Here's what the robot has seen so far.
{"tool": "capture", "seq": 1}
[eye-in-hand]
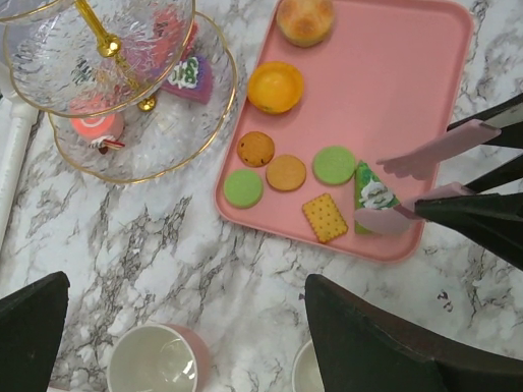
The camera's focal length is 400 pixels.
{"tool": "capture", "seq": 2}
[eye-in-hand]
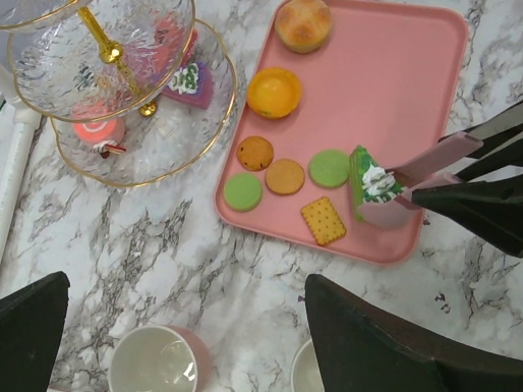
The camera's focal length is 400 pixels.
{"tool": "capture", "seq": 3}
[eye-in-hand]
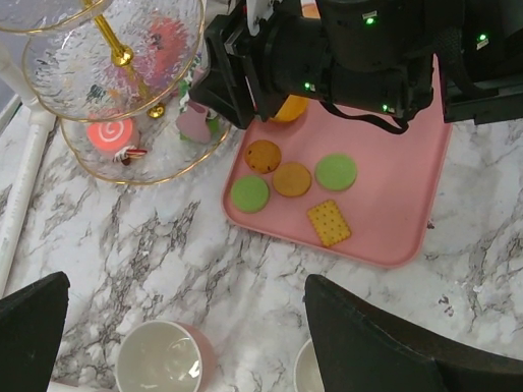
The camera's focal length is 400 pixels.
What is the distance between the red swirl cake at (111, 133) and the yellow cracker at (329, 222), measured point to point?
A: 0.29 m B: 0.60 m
A
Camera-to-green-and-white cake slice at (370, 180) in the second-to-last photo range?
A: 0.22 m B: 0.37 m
B
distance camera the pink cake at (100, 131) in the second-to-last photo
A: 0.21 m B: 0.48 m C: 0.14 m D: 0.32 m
B
